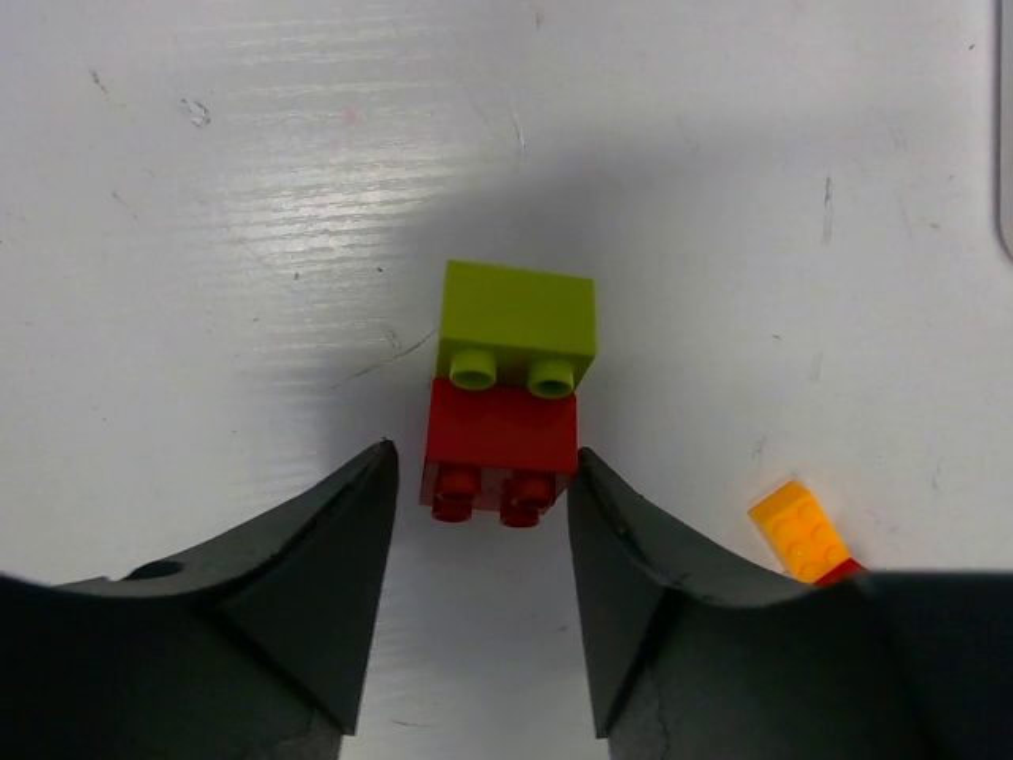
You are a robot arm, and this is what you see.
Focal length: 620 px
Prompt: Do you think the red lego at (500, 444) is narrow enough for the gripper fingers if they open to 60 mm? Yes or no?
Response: Yes.

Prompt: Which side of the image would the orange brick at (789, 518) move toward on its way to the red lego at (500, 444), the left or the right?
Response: Left.

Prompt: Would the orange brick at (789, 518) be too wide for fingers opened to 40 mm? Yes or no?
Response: No.

